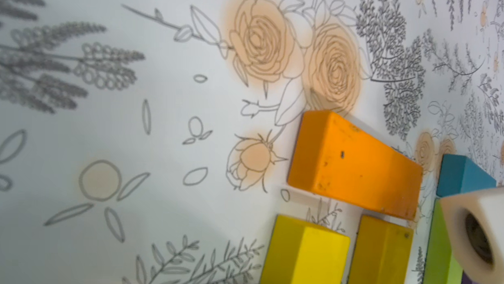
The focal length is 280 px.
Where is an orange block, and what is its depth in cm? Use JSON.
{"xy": [346, 167], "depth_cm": 10.6}
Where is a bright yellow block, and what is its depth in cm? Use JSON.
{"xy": [379, 264], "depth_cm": 13.1}
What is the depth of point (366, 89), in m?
0.14
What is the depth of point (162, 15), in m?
0.07
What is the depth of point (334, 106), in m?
0.12
